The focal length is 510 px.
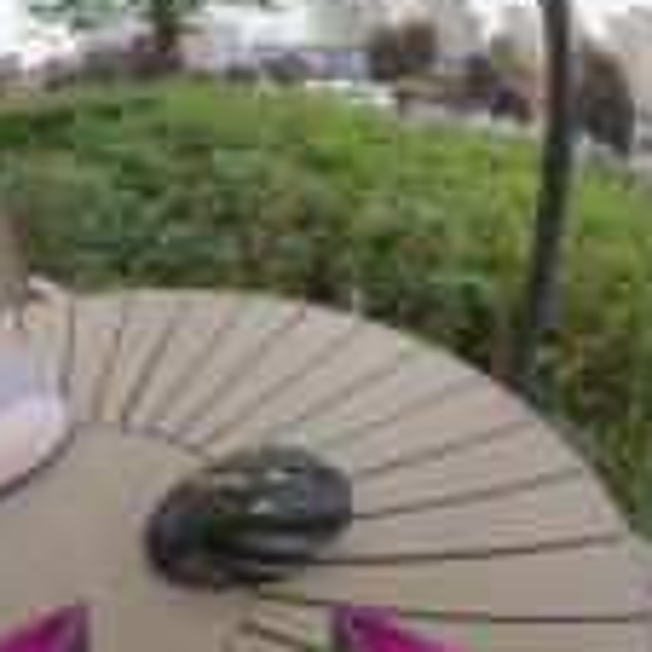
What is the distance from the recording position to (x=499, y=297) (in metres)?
1.50

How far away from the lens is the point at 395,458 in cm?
37.3

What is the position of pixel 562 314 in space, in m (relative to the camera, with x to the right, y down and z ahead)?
(0.767, -0.069, 1.496)

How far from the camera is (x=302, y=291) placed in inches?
77.96

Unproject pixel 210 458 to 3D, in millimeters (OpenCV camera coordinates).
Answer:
(-83, 96, 352)

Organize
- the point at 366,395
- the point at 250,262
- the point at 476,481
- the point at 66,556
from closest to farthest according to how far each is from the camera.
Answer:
1. the point at 66,556
2. the point at 476,481
3. the point at 366,395
4. the point at 250,262

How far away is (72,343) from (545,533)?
1.550 ft

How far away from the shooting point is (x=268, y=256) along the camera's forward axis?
1.98 meters

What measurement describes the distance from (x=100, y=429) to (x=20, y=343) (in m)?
0.20

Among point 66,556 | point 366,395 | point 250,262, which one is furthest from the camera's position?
point 250,262

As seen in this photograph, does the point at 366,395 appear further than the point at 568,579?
Yes

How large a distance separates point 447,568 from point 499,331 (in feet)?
4.50

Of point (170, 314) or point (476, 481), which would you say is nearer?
point (476, 481)

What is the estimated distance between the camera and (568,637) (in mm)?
238

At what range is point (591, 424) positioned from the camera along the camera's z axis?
4.744 ft

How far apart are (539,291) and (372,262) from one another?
0.98 metres

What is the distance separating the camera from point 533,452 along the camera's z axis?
397 mm

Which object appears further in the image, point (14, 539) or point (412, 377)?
point (412, 377)

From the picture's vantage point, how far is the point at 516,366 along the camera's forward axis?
35.49 inches

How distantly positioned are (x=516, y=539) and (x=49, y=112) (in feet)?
13.31

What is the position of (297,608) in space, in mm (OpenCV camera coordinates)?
(-10, 154, 247)

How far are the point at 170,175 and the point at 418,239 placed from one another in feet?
4.67

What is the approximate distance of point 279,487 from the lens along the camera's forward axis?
281mm
